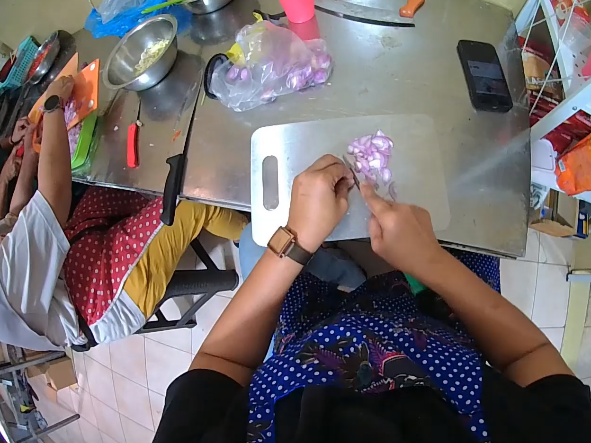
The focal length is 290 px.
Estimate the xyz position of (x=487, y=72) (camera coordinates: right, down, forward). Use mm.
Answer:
(324, -279, 385)

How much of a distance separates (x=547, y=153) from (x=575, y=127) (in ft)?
0.388

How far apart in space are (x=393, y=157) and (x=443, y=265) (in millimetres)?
185

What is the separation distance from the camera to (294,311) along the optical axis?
0.537 m

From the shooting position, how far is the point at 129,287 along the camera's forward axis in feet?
2.021

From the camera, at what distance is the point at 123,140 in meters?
0.525

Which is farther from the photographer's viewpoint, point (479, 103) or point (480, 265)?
point (480, 265)

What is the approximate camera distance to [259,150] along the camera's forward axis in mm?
453

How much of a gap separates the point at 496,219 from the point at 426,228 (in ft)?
0.502

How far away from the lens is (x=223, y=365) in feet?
1.119

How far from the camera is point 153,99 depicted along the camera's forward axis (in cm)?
53.1

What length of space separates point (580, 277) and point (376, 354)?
139.5 centimetres

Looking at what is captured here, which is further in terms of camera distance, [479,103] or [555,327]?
[555,327]

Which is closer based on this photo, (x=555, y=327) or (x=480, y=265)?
(x=480, y=265)

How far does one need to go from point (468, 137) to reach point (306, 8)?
1.322ft

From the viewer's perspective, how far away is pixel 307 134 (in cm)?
44.3

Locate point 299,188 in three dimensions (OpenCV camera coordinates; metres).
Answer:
(0.004, -0.039, 0.346)

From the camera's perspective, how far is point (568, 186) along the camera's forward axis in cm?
50.8

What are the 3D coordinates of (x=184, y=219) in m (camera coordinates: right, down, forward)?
(-0.283, -0.008, 0.703)

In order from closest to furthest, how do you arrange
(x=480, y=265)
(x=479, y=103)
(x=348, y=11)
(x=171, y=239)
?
(x=479, y=103), (x=348, y=11), (x=480, y=265), (x=171, y=239)

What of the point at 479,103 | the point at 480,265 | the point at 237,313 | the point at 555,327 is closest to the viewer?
the point at 237,313

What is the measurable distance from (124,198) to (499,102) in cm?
97.2

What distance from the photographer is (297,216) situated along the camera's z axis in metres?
0.350
